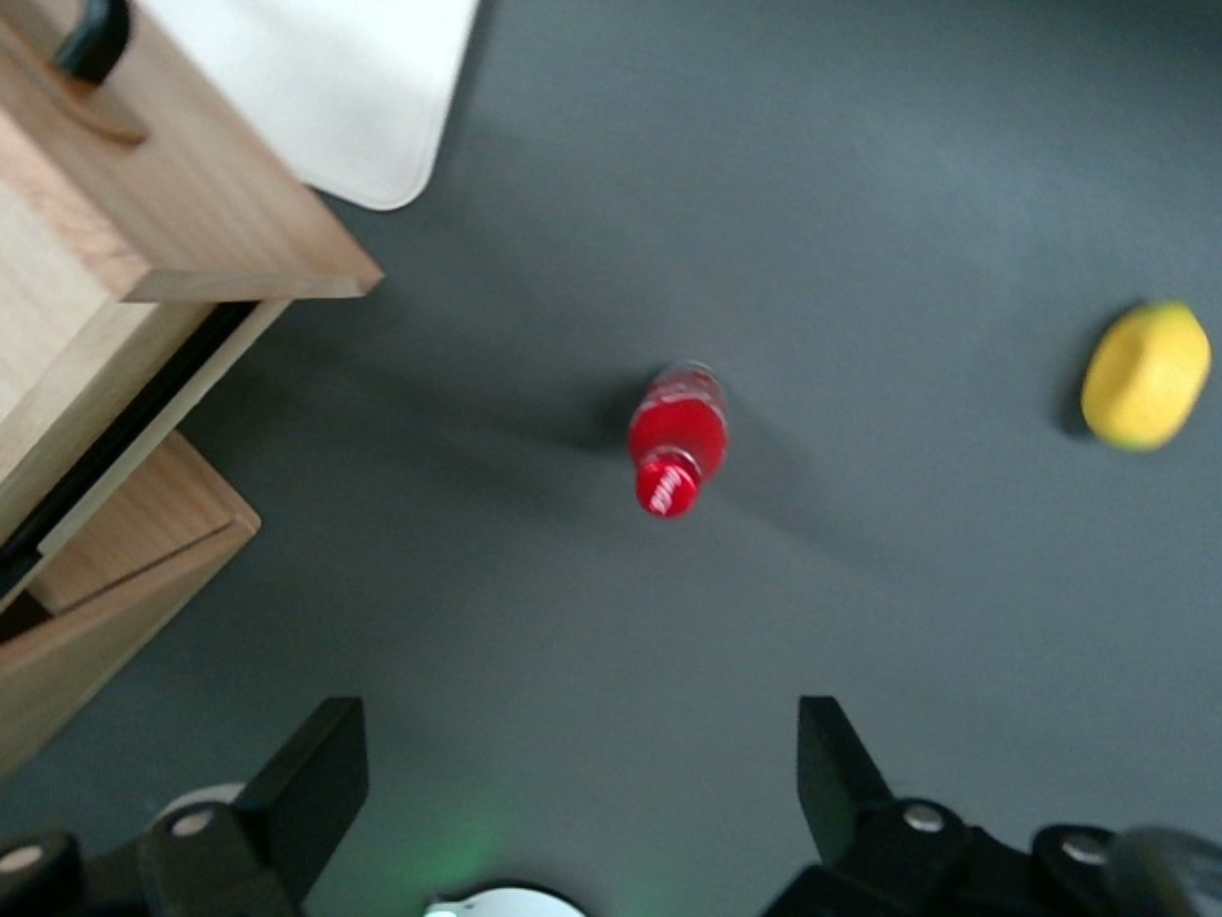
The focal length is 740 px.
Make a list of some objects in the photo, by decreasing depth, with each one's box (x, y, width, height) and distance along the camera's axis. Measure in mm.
white tray: [141, 0, 336, 210]; 473 mm
yellow lemon: [1081, 300, 130, 151]; 412 mm
red bottle: [628, 363, 99, 155]; 362 mm
wooden drawer cabinet: [0, 0, 380, 770]; 212 mm

